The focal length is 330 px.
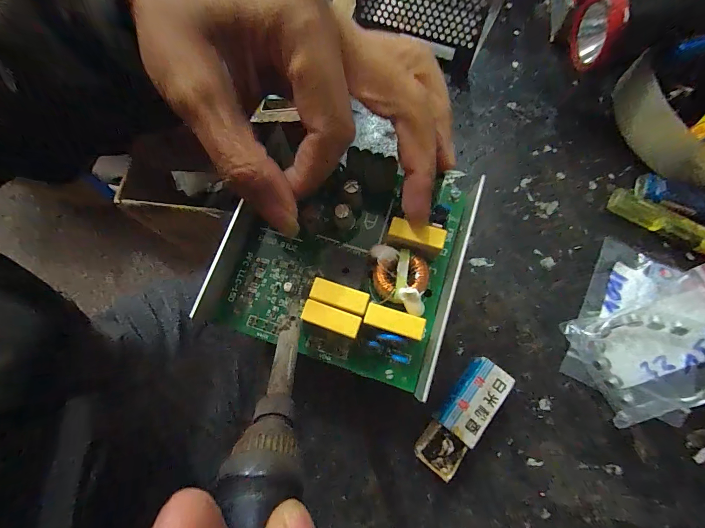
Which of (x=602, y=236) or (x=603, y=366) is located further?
(x=602, y=236)

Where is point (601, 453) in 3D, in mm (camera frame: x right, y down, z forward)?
(146, 112, 194)

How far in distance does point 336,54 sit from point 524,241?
183 millimetres

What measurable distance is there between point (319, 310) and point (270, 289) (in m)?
0.04

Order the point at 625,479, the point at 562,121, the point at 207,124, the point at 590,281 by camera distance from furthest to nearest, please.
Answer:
the point at 562,121 → the point at 590,281 → the point at 625,479 → the point at 207,124

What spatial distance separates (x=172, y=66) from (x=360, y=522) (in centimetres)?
23.7

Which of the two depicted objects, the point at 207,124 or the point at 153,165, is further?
the point at 153,165

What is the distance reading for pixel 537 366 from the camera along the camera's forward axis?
21.0 cm

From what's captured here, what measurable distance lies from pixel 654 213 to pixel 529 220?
0.09m

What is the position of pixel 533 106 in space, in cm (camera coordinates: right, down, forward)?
(15.0, -13.1, 27.5)

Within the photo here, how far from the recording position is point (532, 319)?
0.712 feet

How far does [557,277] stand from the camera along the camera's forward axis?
0.742ft

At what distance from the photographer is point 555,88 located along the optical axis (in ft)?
0.92

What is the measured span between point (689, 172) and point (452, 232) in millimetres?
206

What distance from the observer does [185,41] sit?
0.381ft

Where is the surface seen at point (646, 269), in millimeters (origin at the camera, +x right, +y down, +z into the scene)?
(200, 4, 225)

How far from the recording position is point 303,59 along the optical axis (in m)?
0.11

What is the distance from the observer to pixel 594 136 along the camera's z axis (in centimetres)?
26.7

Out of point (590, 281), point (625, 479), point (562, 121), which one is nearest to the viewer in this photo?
point (625, 479)

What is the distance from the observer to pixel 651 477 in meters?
0.19

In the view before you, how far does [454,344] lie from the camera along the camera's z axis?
0.22 meters

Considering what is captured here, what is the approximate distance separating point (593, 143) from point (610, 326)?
0.504 feet
